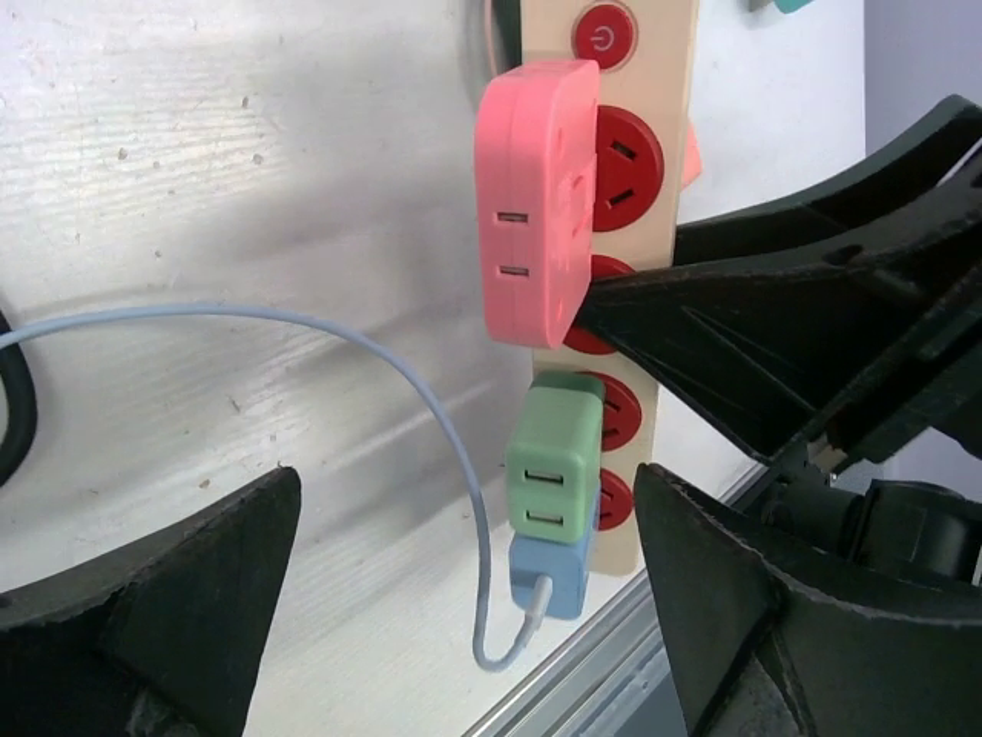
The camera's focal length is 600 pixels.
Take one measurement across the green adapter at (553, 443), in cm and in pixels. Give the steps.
Actual size ≈ 5.7 cm
Edge pixels: (548, 539), (557, 371)
Size in the image = √((557 − 548)² + (539 − 371)²) = 168 px
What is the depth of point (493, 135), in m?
0.12
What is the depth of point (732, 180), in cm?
40.8
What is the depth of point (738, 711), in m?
0.09
